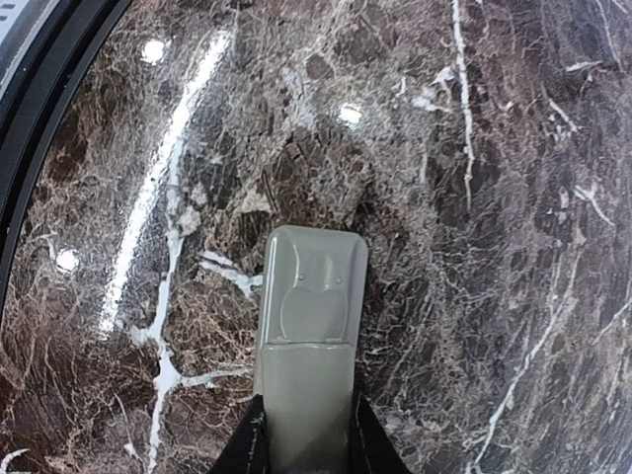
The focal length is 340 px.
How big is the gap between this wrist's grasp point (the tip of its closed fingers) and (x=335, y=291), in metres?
0.065

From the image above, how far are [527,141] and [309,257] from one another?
0.180 meters

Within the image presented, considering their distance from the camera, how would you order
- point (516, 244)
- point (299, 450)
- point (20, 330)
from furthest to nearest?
point (516, 244), point (20, 330), point (299, 450)

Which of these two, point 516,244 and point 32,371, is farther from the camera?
point 516,244

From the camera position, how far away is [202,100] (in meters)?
0.164

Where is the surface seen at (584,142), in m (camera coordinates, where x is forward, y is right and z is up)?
(0.211, 0.234, 0.080)

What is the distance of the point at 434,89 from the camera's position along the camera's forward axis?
0.610 feet

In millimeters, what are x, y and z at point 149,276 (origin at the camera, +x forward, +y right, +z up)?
(158, -80, -19)

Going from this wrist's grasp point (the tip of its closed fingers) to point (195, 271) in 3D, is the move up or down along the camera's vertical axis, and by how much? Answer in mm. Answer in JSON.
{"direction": "up", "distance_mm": 35}

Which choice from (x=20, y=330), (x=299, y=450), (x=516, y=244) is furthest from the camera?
(x=516, y=244)

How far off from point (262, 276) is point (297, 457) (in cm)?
10.0

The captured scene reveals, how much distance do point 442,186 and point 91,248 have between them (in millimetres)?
198

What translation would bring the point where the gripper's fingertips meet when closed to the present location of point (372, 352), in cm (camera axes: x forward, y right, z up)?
(8.3, 3.6, -1.1)

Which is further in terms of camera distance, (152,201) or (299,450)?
(152,201)

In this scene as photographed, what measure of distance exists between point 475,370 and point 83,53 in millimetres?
314

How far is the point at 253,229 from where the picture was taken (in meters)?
0.167

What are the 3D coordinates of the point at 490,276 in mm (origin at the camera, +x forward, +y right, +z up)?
(190, 115, -25)

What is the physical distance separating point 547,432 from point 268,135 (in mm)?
312

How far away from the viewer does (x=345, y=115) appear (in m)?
0.176

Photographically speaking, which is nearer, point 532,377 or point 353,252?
point 353,252

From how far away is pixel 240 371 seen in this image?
165 millimetres

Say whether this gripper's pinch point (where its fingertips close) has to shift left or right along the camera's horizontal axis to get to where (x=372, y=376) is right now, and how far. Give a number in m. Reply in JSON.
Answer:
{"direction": "right", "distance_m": 0.037}

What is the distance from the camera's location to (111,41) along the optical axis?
0.507 ft

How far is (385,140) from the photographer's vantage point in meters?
0.180

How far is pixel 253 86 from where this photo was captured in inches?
6.62

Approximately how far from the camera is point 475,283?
0.188 meters

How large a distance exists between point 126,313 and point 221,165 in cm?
9.2
